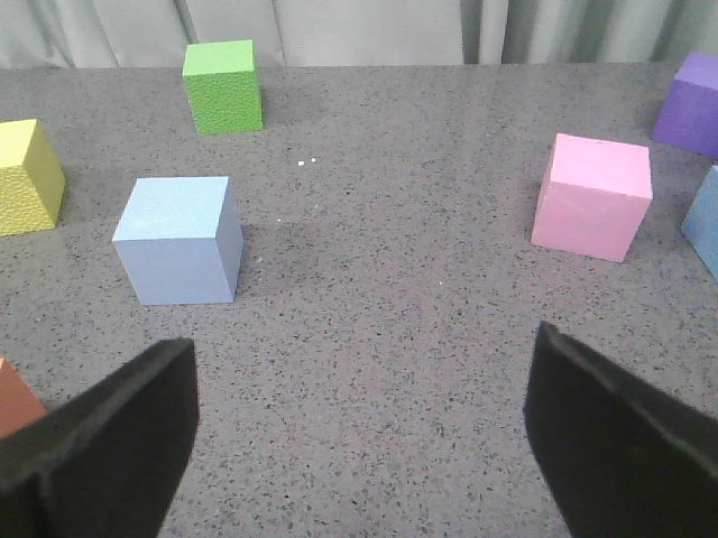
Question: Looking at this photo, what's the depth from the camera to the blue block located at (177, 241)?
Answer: 32.8 cm

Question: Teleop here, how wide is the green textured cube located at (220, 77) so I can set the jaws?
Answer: 6.2 cm

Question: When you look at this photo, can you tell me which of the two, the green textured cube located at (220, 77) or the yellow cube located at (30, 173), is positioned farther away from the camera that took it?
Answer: the green textured cube

